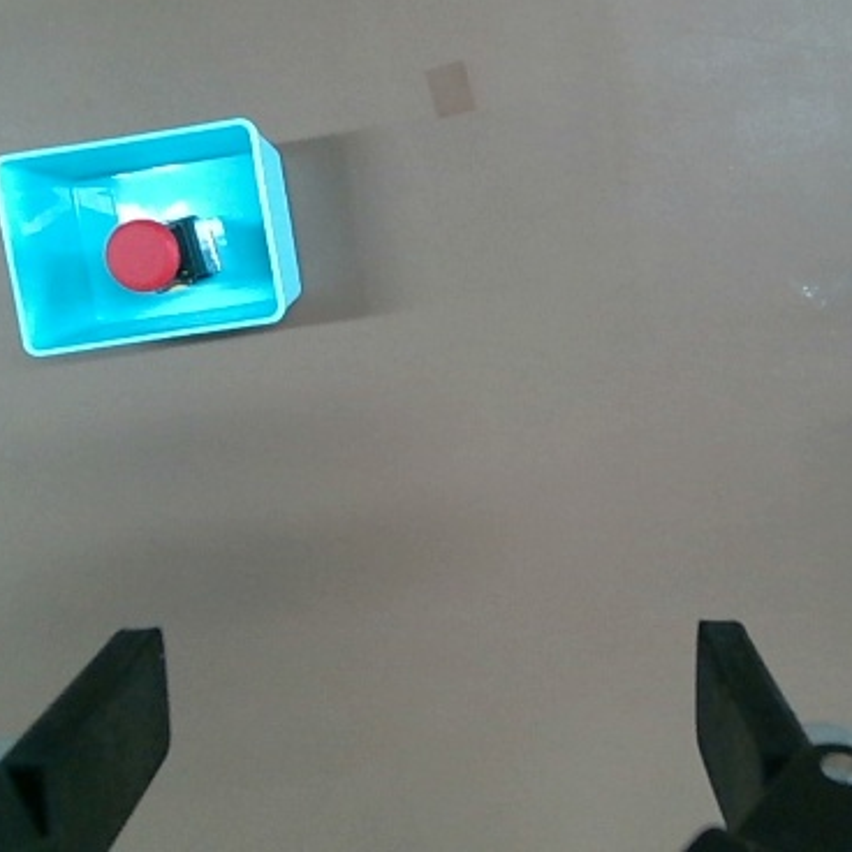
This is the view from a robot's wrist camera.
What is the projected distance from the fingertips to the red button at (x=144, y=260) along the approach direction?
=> Roughly 12.1 inches ahead of the tips.
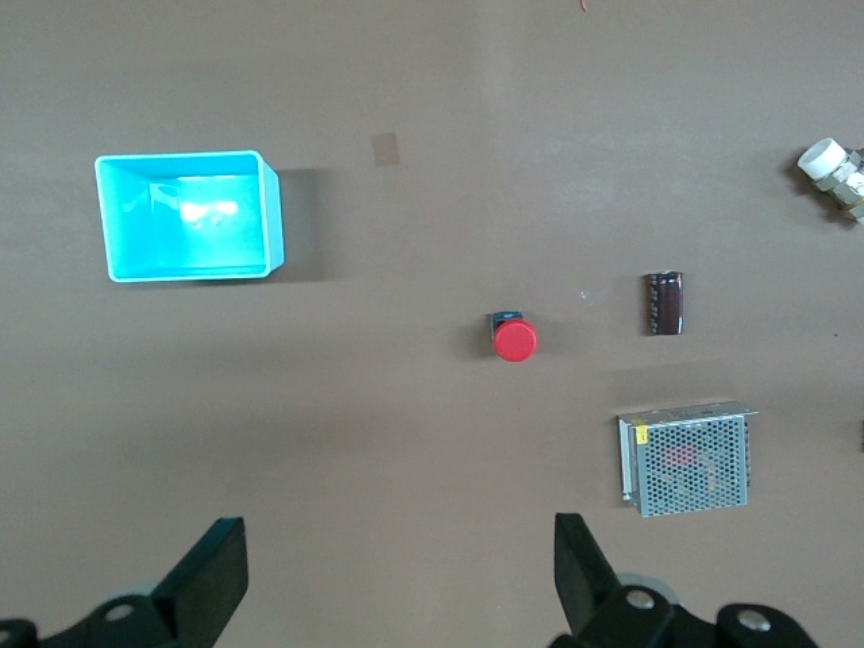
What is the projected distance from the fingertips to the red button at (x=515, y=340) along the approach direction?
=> Roughly 12.0 inches ahead of the tips.
